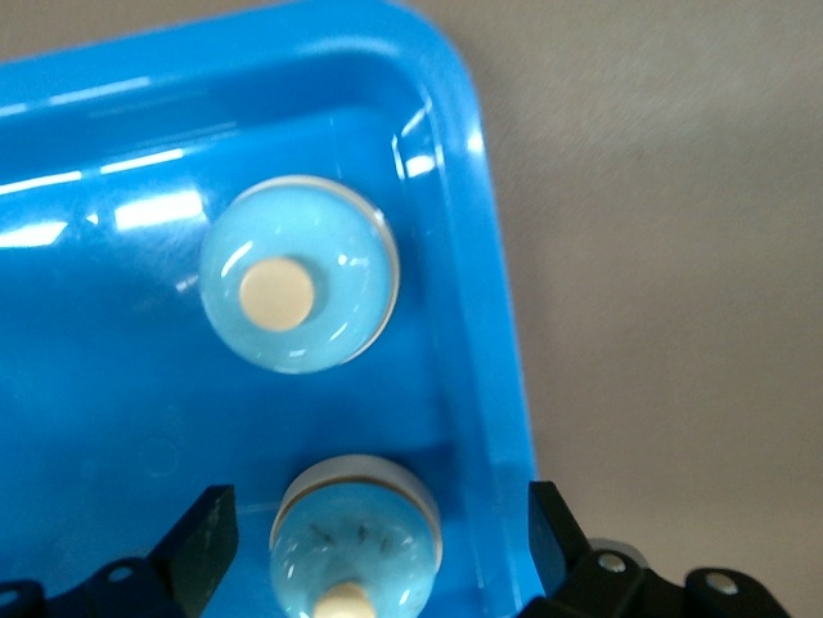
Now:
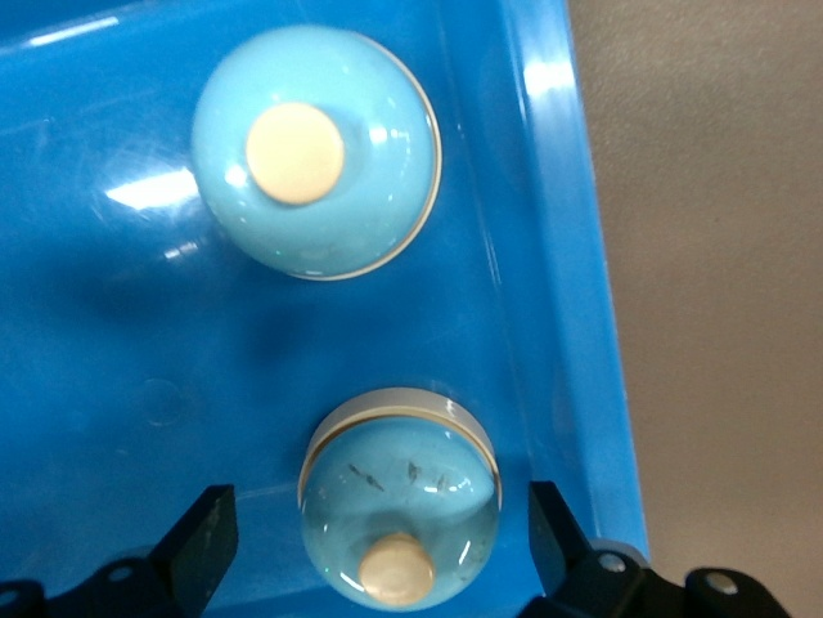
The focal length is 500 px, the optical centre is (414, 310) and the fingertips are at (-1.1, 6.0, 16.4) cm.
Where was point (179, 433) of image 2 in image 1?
[173, 484]
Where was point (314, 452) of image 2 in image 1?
[285, 507]
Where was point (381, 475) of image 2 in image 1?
[336, 535]
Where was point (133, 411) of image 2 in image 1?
[135, 463]
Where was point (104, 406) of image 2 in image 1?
[111, 457]
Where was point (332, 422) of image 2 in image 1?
[302, 482]
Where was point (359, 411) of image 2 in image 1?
[324, 475]
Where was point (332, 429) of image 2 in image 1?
[301, 489]
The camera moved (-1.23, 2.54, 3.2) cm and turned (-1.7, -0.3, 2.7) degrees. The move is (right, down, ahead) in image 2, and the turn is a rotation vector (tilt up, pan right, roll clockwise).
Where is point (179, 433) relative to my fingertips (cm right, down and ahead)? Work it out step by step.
Same point in image 1: (173, 484)
Lens distortion: small
Corrected for the turn = (173, 484) rotated by (1.7, 0.3, -2.7) degrees = (187, 478)
Parallax in y = 478 - 433 = 45 px
Pixels from centre = 478 - 310 = 168 px
Depth = (focal length * move down - pixels from centre * move ahead) / parallax = (500 * 2.54 - 168 * 3.2) / 45 = (1270 - 537.6) / 45 = 732.4 / 45 = 16.3 cm
Right of the camera = (x - centre x) * depth / focal length = (179 - 414) * 16.3 / 500 = -7.7 cm
Down from the camera = (y - centre y) * depth / focal length = (433 - 310) * 16.3 / 500 = 4.0 cm
From the fingertips = (right, down, depth) - fingertips = (-7.7, 4.0, 16.3) - (-1.1, 6.0, 16.4) = (-6.6, -2.0, -0.1) cm
Between the fingers? no
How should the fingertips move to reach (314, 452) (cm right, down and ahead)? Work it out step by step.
Same point in image 1: (285, 507)
Lens distortion: small
Corrected for the turn = (285, 507) rotated by (1.7, 0.3, -2.7) degrees = (298, 496)
Parallax in y = 496 - 452 = 44 px
Pixels from centre = 496 - 310 = 186 px
Depth = (focal length * move down - pixels from centre * move ahead) / parallax = (500 * 2.54 - 186 * 3.2) / 44 = (1270 - 595.2) / 44 = 674.8 / 44 = 15.3 cm
Right of the camera = (x - centre x) * depth / focal length = (314 - 414) * 15.3 / 500 = -3.1 cm
Down from the camera = (y - centre y) * depth / focal length = (452 - 310) * 15.3 / 500 = 4.3 cm
From the fingertips = (right, down, depth) - fingertips = (-3.1, 4.3, 15.3) - (-1.1, 6.0, 16.4) = (-2.0, -1.7, -1.1) cm
Between the fingers? maybe
